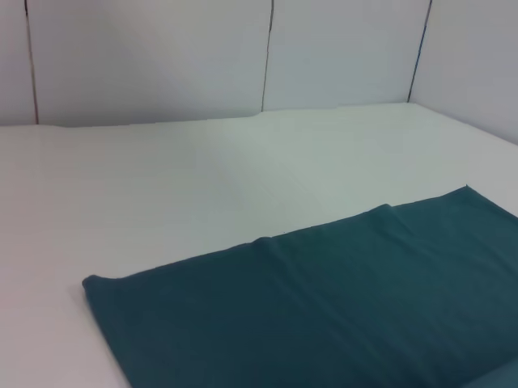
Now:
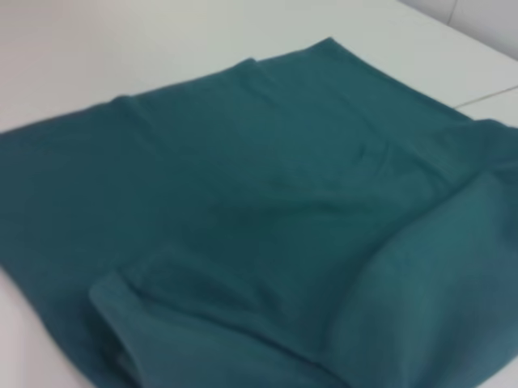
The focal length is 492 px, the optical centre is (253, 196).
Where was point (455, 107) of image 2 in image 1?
out of view
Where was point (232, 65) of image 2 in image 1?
[366, 210]
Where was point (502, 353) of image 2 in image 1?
out of view
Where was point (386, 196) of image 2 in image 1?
out of view
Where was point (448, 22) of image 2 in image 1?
out of view
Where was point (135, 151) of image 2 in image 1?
[278, 300]
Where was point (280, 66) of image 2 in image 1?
[416, 213]
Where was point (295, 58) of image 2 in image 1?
[431, 205]
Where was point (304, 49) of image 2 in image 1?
[439, 196]
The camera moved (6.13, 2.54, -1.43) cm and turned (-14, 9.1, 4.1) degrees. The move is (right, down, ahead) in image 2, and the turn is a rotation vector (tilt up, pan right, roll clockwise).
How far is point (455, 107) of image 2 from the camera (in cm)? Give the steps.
In image 1: out of view, so can't triangulate
Depth by eye ≈ 60.3 cm
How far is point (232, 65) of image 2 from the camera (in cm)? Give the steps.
In image 1: (366, 210)
Lens distortion: small
Corrected for the turn = (366, 210) rotated by (14, -9.1, -4.1) degrees = (284, 84)
Parallax in x = 284 - 232 = 52 px
Pixels from centre = 284 - 253 = 31 px
Depth = (focal length · move right - pixels from centre · move ahead) / parallax = (492 · 6.13 - 31 · (-1.43)) / 52 = (3015.96 - (-44.33)) / 52 = 3060.29 / 52 = 58.9 cm
